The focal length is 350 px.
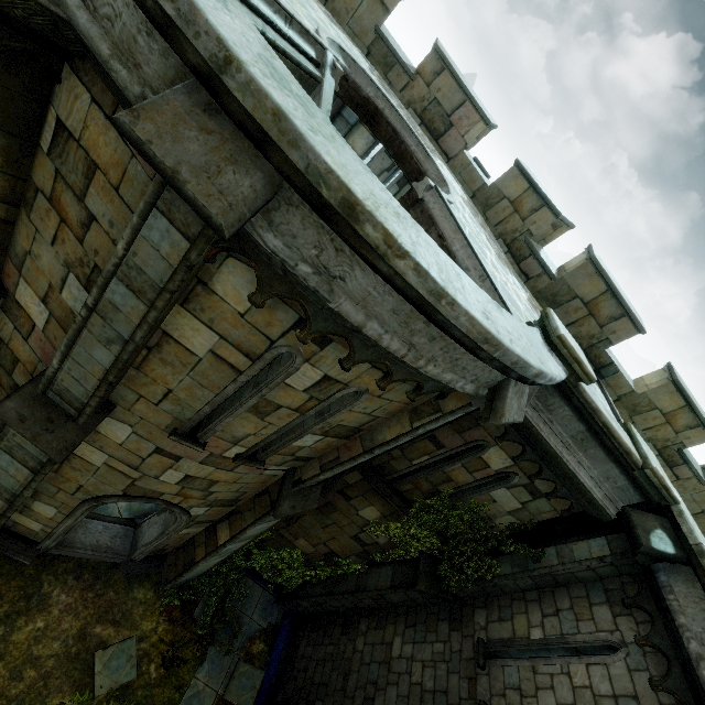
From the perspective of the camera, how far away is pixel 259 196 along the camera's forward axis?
237 cm

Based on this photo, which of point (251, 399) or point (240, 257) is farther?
point (251, 399)

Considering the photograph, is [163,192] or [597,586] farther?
[597,586]

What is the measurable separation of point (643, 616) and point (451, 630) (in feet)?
12.1

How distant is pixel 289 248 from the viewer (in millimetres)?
2709

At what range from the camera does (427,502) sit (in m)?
7.68

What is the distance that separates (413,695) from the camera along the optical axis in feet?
23.4

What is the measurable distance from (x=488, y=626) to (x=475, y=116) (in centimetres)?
1212

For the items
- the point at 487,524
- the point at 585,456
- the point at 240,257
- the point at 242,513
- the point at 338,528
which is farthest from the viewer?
the point at 338,528

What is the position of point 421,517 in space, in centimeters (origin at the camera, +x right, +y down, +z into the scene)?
(157, 376, 804)

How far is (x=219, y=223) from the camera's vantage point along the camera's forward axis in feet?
7.40

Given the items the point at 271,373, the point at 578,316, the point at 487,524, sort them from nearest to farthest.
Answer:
the point at 271,373 < the point at 487,524 < the point at 578,316

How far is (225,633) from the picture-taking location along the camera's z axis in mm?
9359

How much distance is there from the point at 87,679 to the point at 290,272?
33.5ft

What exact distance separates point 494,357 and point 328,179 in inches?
88.3

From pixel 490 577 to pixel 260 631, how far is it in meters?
6.92

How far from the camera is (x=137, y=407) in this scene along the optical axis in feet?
15.7

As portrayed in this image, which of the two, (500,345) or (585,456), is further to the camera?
(585,456)

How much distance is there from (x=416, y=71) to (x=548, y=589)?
40.9 ft

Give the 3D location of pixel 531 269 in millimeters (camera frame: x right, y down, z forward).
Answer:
(4241, -1970, 8352)

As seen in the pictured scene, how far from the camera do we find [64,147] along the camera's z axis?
3287 millimetres

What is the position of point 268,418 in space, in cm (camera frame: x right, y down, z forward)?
(-112, 87, 467)

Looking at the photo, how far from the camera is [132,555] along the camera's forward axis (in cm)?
847
